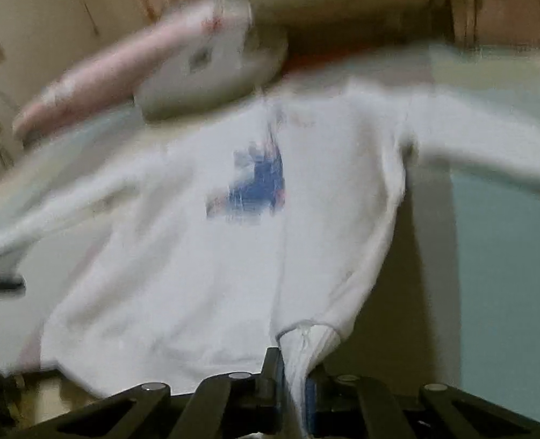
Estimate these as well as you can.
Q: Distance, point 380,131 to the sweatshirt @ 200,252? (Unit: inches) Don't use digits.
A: Eight inches
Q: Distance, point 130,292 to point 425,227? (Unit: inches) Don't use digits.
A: Ten inches
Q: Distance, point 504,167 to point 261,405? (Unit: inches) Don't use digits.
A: Thirteen inches
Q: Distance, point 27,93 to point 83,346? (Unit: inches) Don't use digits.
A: Ninety inches
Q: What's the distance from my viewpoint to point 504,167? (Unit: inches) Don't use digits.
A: Thirteen inches
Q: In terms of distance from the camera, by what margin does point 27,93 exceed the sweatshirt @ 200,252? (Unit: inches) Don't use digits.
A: Sixty-three inches
